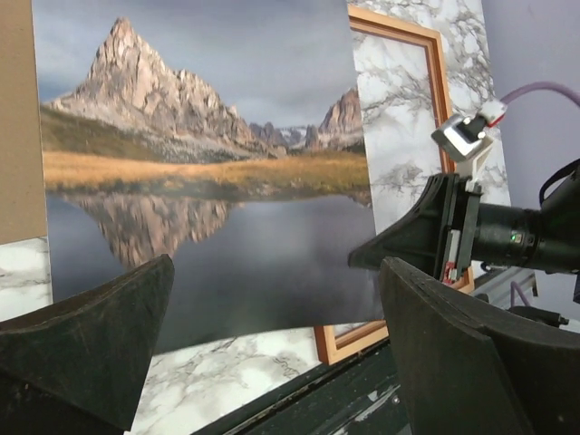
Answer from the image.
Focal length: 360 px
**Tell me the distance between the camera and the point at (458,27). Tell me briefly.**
Approximately 65.1 cm.

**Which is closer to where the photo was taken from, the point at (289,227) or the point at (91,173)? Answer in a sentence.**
The point at (91,173) is the nearer one.

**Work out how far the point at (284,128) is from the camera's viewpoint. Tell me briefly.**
Maybe 35.4 cm.

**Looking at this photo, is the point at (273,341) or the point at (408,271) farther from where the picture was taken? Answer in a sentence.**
It's the point at (273,341).

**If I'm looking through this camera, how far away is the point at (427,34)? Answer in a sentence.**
It's 56.6 cm away.

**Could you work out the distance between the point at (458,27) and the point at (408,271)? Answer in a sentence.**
My estimate is 70.4 cm.

